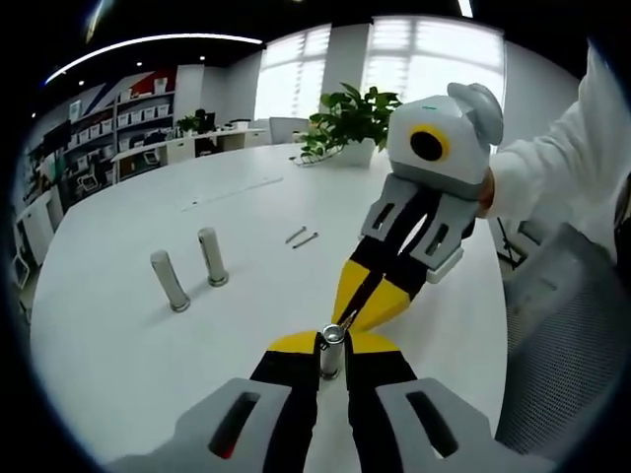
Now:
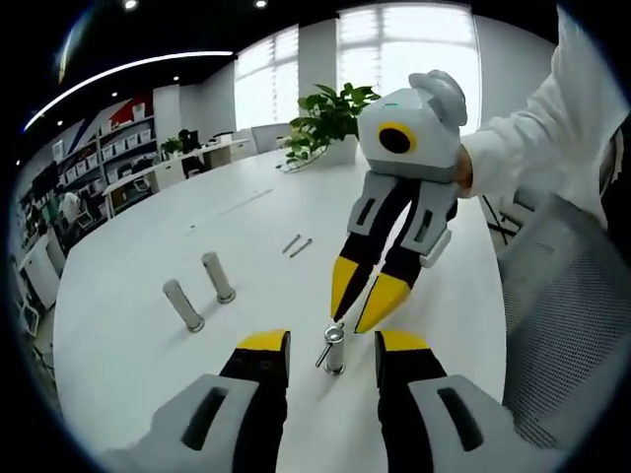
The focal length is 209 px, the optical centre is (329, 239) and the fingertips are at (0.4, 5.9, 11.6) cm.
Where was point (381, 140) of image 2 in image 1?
[411, 143]
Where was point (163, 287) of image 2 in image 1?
[150, 256]
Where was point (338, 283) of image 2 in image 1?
[345, 286]
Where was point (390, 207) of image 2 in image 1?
[408, 215]
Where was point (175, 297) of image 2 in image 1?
[163, 269]
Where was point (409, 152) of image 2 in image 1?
[439, 161]
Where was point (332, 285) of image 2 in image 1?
[338, 287]
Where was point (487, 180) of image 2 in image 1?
[506, 202]
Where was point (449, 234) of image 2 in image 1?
[461, 252]
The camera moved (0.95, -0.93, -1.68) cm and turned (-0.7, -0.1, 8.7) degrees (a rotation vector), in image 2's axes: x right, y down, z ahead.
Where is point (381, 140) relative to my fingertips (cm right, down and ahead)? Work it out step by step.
Match in image 1: (411, 143)
Lens distortion: too large to triangulate
Estimated depth ≈ 12.9 cm
Right of the camera ≈ 3.6 cm
Down from the camera ≈ -6.9 cm
Offset = (right, down, depth) − fingertips = (3.6, -6.9, 12.9) − (0.4, 5.9, 11.6) = (3.2, -12.8, 1.3) cm
Would the fingertips close on that exact spot? no
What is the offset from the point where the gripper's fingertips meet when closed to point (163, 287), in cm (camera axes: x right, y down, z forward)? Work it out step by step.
Match in image 1: (150, 256)
Lens distortion: too large to triangulate
Estimated depth ≈ 15.6 cm
Right of the camera ≈ -16.7 cm
Down from the camera ≈ 4.8 cm
Offset = (right, down, depth) − fingertips = (-16.7, 4.8, 15.6) − (0.4, 5.9, 11.6) = (-17.1, -1.1, 4.0) cm
Would the fingertips close on that exact spot? no
